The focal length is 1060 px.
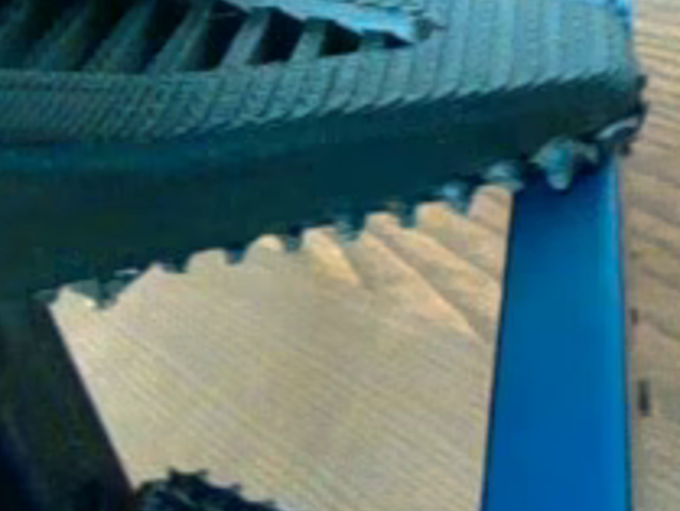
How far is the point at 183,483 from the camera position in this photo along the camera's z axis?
0.159 meters

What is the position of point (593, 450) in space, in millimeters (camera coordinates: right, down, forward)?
(19, 14, 76)

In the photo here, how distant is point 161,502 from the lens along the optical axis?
157 millimetres

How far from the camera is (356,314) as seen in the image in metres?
0.437

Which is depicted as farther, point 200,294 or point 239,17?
point 200,294

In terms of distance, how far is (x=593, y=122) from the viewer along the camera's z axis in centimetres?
7.1

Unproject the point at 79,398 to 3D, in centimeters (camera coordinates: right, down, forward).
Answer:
(-3.3, 1.9, 14.9)

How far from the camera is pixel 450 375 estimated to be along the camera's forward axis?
38.5 centimetres

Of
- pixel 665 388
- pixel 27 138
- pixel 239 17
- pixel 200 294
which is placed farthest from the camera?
pixel 200 294

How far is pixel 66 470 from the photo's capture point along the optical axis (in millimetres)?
144

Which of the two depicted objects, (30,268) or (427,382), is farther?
(427,382)

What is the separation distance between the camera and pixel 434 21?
0.078 meters

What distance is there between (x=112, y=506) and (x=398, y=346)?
0.860 ft

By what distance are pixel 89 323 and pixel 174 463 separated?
12.8 centimetres

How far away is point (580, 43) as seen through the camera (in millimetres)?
75

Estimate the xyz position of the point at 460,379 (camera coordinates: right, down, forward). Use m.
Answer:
(0.044, 0.045, 0.381)

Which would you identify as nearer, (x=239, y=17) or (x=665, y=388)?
(x=239, y=17)

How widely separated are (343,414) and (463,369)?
2.25 inches

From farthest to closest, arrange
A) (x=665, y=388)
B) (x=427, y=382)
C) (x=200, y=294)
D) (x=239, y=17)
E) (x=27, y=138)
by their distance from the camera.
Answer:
1. (x=200, y=294)
2. (x=427, y=382)
3. (x=665, y=388)
4. (x=239, y=17)
5. (x=27, y=138)

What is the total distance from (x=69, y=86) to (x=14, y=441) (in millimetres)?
75

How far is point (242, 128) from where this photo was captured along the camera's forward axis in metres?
0.066
